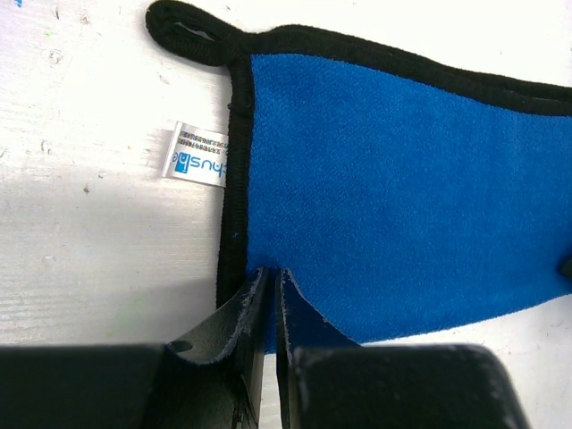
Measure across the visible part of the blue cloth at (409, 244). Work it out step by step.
True size ≈ 13.3 cm
Edges: (407, 335), (413, 82)
Size in the image = √((413 - 407)² + (335 - 82)²) = 253 px
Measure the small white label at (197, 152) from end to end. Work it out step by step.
True size ≈ 2.3 cm
Edges: (169, 148), (226, 158)
Size in the image = √((226 - 169)² + (158 - 148)²) = 58 px
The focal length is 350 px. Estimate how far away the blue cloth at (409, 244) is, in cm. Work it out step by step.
Depth = focal length · true size / size in the image = 350 · 13.3 / 253 = 18.4 cm
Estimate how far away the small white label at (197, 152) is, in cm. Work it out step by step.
Depth = focal length · true size / size in the image = 350 · 2.3 / 58 = 13.9 cm
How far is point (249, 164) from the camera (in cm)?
14.4
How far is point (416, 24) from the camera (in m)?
0.183
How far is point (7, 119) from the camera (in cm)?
11.2
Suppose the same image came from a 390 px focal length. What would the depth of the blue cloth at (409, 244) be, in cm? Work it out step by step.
Depth = focal length · true size / size in the image = 390 · 13.3 / 253 = 20.5 cm
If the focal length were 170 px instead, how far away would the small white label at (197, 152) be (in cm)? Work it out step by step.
Depth = focal length · true size / size in the image = 170 · 2.3 / 58 = 6.7 cm
